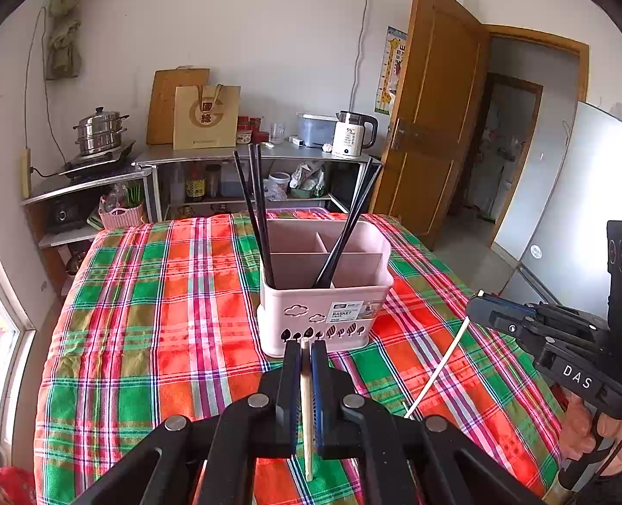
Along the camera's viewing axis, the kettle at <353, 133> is 118.5 centimeters out.
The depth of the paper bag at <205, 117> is 106.8 centimeters.
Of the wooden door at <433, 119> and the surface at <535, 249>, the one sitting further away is the wooden door at <433, 119>.
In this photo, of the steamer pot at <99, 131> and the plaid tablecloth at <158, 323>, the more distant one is the steamer pot.
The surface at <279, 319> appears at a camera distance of 28.0 centimeters.
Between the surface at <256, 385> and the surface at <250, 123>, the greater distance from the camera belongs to the surface at <250, 123>.
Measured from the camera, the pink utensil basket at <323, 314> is 29.0 centimeters away.
